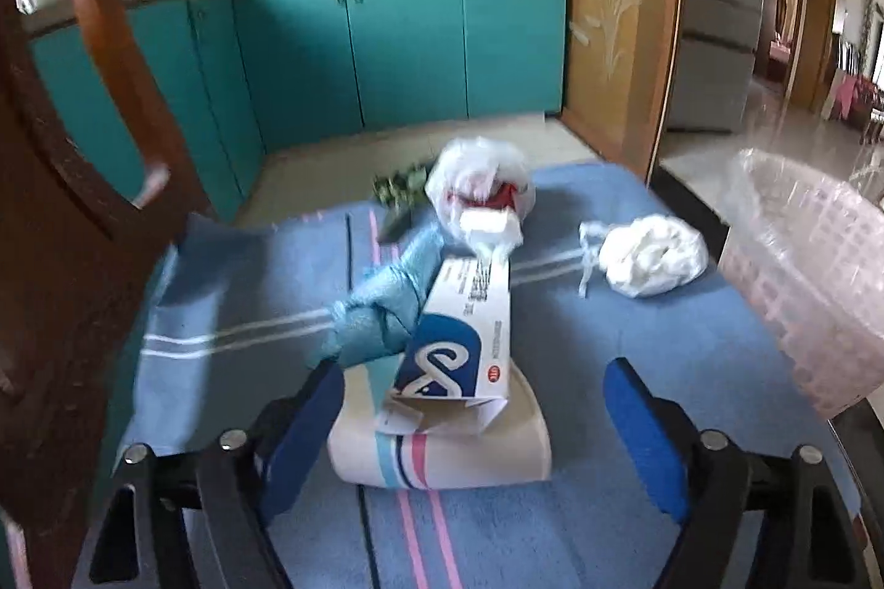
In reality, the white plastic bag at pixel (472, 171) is 7.4 centimeters wide.
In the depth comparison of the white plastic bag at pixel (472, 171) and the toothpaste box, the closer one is the toothpaste box.
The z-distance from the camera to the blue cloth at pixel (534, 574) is 12.0 centimeters.
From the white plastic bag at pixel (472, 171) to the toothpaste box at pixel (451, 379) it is 15.6 centimeters.
